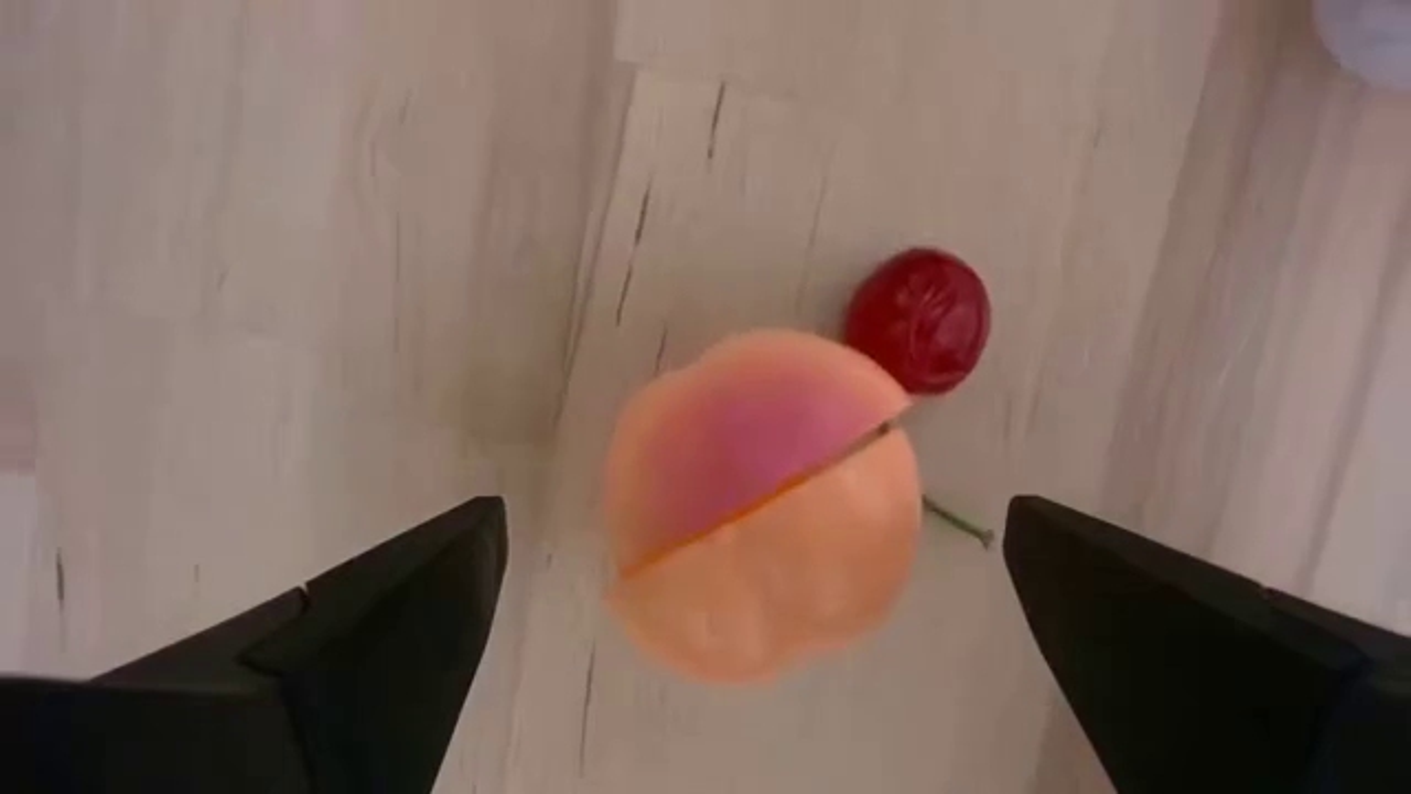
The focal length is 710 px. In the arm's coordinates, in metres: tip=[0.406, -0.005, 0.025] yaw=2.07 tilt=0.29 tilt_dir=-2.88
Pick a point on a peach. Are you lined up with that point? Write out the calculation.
Peach: at (761, 528)
Going straight down, the gripper lands at: (770, 522)
Offset right in the picture ≈ -0.003 m
Offset up in the picture ≈ 0.001 m
Picture right, in the arm's axes = (cos(yaw), sin(yaw)) = (cos(2.07), sin(2.07)) = (-0.479, 0.878)
Picture up, in the arm's axes = (-sin(yaw), cos(yaw)) = (-0.878, -0.479)
Move = offset right * picture right + offset up * picture up = -0.003 * (-0.479, 0.878) + 0.001 * (-0.878, -0.479) = (0.001, -0.003) m
New position = tip + move = (0.406, -0.005) + (0.001, -0.003) = (0.407, -0.008) m
Distance to move = sqrt(0.001^2 + (-0.003)^2) = 0.003 m
Lined up (within 0.02 m)? 0.003 < 0.02, so yes
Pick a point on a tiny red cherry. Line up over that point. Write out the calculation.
Tiny red cherry: at (918, 309)
Going straight down, the gripper lands at: (770, 522)
Offset right in the picture ≈ 0.027 m
Offset up in the picture ≈ 0.033 m
Picture right, in the arm's axes = (cos(yaw), sin(yaw)) = (cos(2.07), sin(2.07)) = (-0.479, 0.878)
Picture up, in the arm's axes = (-sin(yaw), cos(yaw)) = (-0.878, -0.479)
Move = offset right * picture right + offset up * picture up = 0.027 * (-0.479, 0.878) + 0.033 * (-0.878, -0.479) = (-0.042, 0.008) m
New position = tip + move = (0.406, -0.005) + (-0.042, 0.008) = (0.364, 0.003) m
Distance to move = sqrt((-0.042)^2 + 0.008^2) = 0.043 m
Lined up before the move (within 0.02 m)? 0.043 >= 0.02, so no
